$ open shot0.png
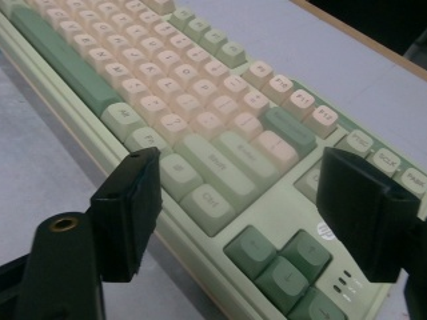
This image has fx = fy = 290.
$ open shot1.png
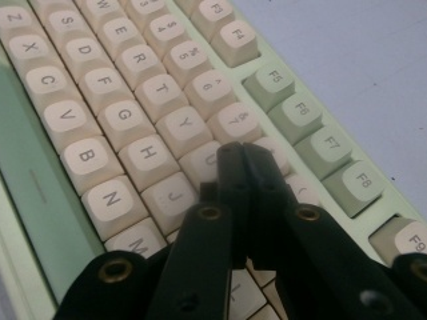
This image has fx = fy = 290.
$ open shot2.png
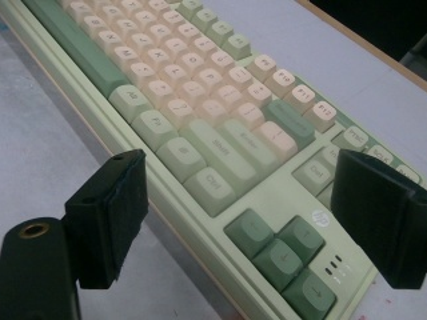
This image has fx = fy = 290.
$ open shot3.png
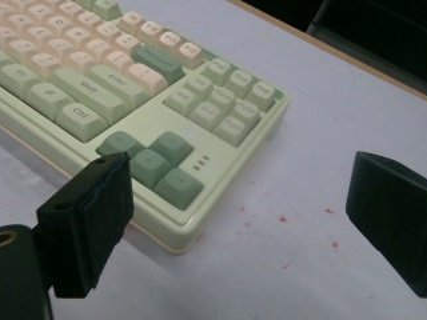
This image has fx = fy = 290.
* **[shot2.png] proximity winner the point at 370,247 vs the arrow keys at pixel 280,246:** point at 370,247
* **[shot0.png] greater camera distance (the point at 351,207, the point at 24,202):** point at 24,202
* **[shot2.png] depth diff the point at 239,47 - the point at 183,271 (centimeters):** 7.7
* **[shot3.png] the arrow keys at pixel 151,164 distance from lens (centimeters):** 14.8
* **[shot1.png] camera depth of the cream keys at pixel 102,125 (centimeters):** 11.4
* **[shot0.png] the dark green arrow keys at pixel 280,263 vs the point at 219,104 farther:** point at 219,104
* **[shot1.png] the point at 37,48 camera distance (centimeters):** 12.0
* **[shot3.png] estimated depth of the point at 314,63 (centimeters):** 37.5
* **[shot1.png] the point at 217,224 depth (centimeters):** 6.8
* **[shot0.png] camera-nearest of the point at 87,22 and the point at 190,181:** point at 190,181
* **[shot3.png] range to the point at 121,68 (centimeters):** 19.8
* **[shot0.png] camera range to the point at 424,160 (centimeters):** 25.1
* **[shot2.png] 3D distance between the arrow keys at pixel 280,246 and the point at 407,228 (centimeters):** 7.0
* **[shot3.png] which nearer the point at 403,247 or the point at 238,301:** point at 403,247
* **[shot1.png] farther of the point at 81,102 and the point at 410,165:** point at 410,165
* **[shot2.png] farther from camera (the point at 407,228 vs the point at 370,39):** point at 370,39
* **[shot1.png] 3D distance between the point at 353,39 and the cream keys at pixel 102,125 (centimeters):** 19.7
